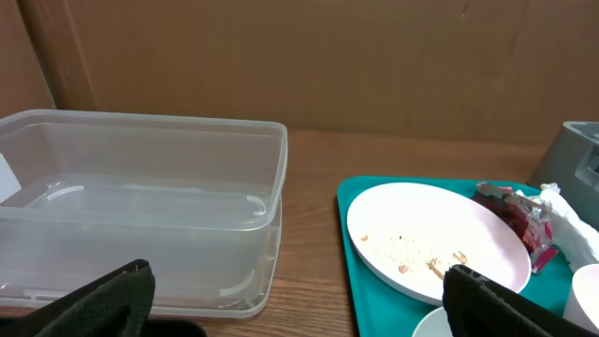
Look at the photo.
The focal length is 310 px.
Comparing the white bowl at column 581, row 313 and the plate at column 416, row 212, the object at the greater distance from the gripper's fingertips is the plate.
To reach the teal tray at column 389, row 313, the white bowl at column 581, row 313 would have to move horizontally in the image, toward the left.
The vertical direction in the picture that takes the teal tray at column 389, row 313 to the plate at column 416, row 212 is up.
